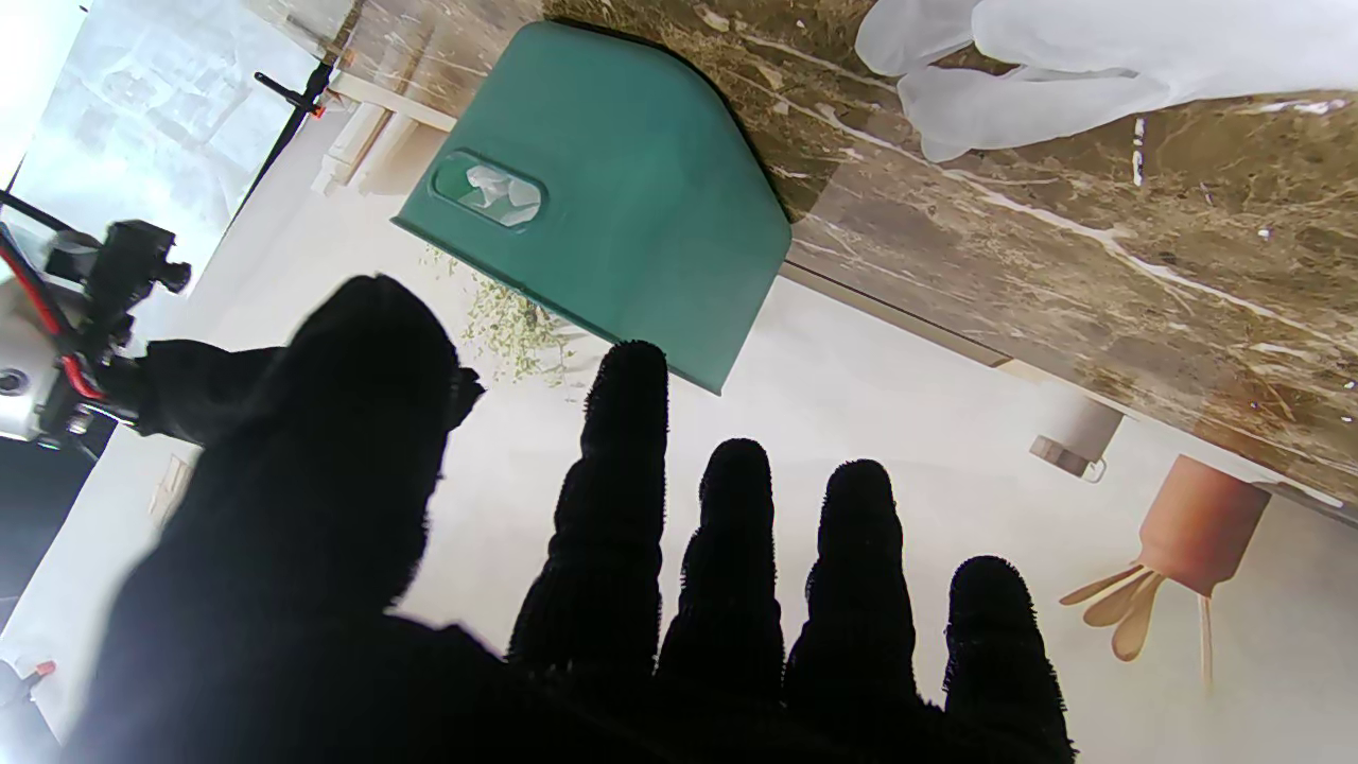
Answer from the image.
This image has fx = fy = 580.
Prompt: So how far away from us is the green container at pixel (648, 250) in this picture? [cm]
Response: About 31.1 cm

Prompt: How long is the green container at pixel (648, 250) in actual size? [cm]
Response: About 24.4 cm

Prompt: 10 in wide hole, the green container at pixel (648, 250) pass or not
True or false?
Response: True

